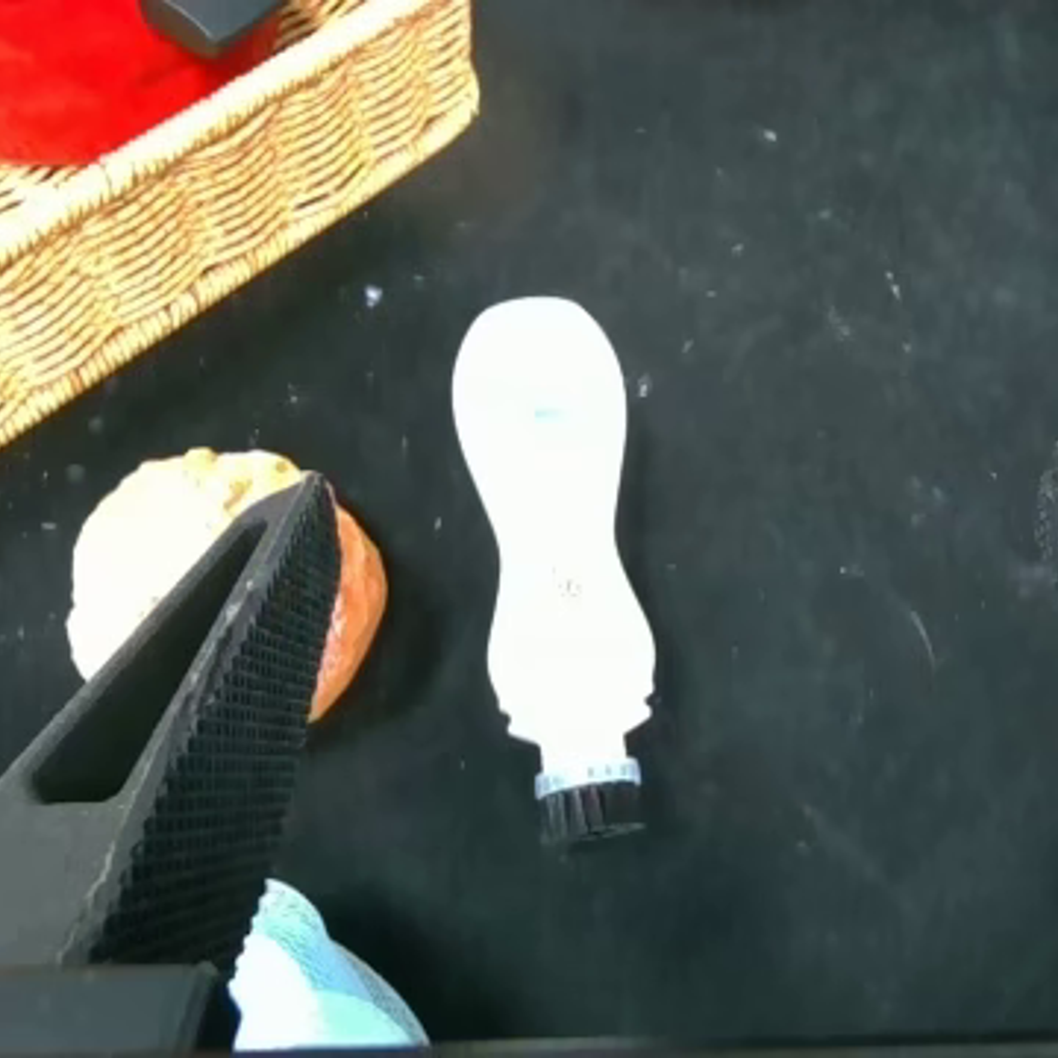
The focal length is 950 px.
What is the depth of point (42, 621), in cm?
25.6
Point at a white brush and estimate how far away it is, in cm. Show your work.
Position in the image: (556, 559)
Edges: (526, 298), (591, 837)
Span in the image = sqrt((591 - 526)^2 + (837 - 298)^2) = 543 px
Real span: about 14.8 cm
Distance = focal length * real span / span in the image = 950 * 14.8 / 543 = 25.9 cm
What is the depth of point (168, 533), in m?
0.21
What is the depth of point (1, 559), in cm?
26.1
